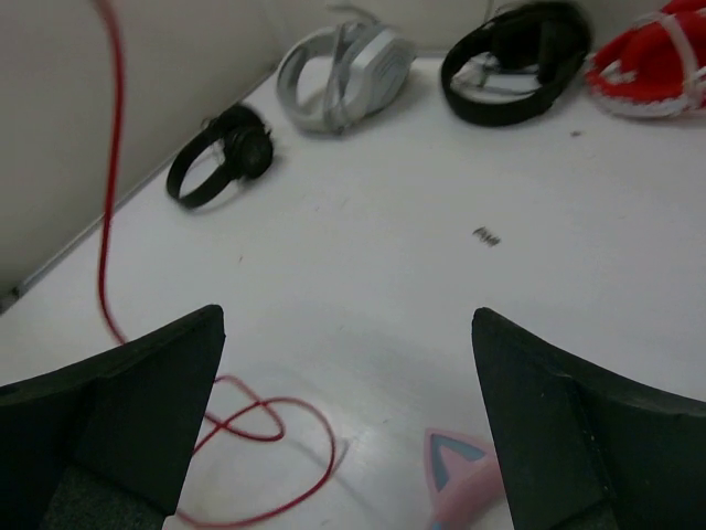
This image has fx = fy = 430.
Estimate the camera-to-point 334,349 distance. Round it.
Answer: 38 centimeters
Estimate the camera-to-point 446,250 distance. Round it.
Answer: 42 centimeters
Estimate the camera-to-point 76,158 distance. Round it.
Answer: 68 centimeters
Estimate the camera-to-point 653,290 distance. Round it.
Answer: 33 centimeters
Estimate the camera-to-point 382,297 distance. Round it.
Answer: 40 centimeters
